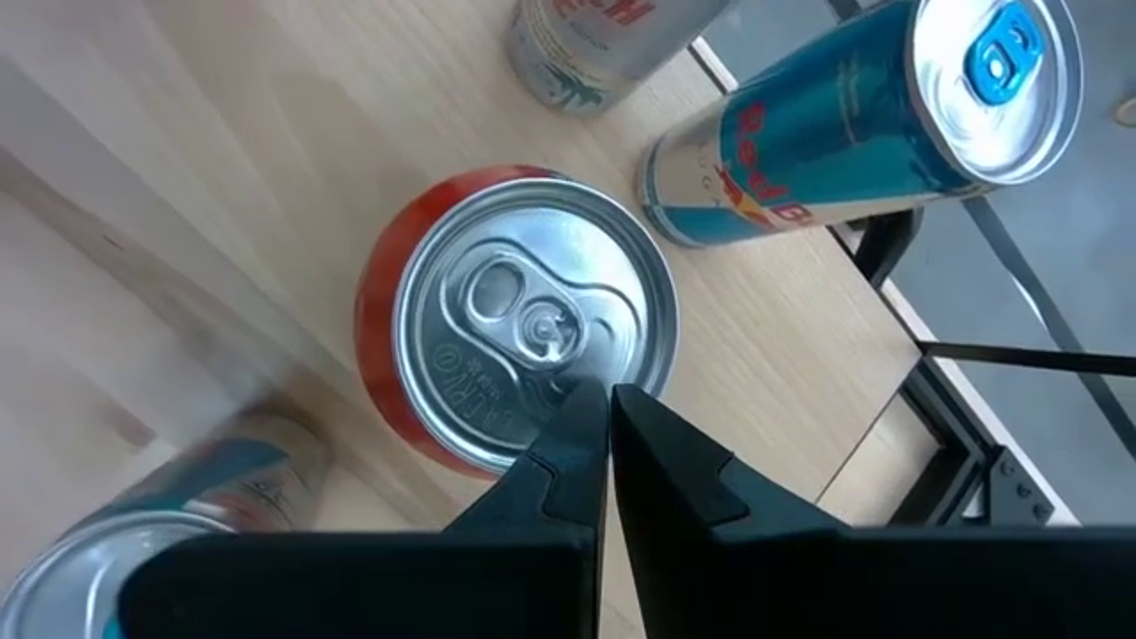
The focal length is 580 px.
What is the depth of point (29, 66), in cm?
18.0
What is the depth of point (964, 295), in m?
1.538
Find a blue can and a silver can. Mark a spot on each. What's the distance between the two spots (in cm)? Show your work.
Blue can: at (835, 123), depth ~ 13.9 cm
Silver can: at (586, 36), depth ~ 17.4 cm
Gap in the image plane ~ 7.0 cm
Depth gap = 17.4 - 13.9 = 3.5 cm
Distance = sqrt(gap in the image plane**2 + depth gap**2) = sqrt(7.0**2 + 3.5**2) = 7.8 cm
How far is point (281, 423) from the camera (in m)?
0.226
